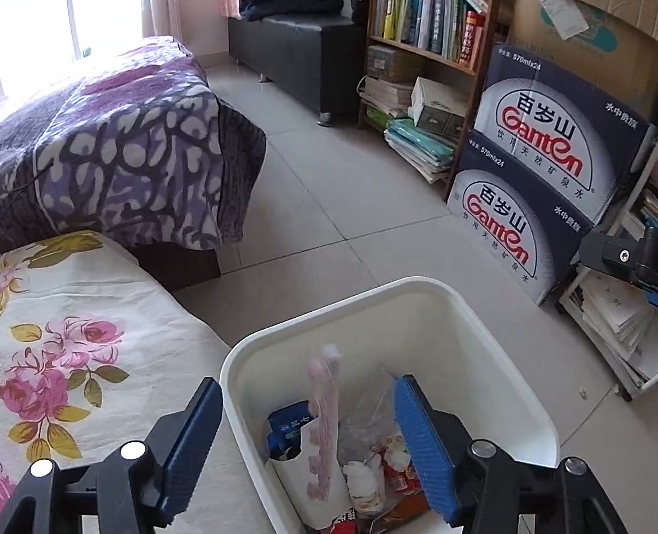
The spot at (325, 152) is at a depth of 1.04 m.
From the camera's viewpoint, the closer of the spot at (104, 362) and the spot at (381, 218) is the spot at (104, 362).
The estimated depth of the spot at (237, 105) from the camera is 1.35 m.
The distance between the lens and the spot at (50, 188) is 0.34 m.
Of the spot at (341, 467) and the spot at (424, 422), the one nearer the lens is the spot at (424, 422).
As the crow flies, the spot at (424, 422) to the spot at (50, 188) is 0.51 m.
